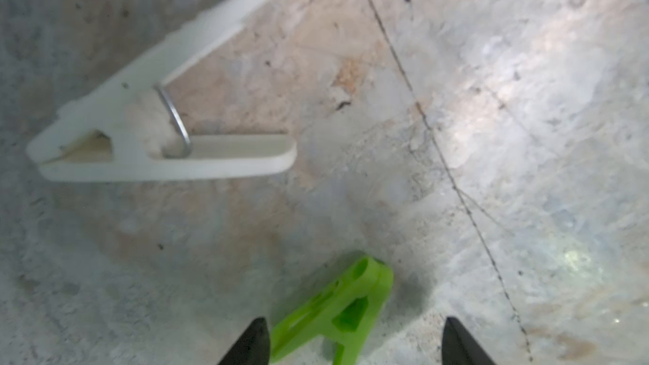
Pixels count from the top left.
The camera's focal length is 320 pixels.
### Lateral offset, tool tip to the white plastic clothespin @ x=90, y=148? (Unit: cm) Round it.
left by 6

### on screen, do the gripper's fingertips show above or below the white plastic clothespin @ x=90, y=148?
below

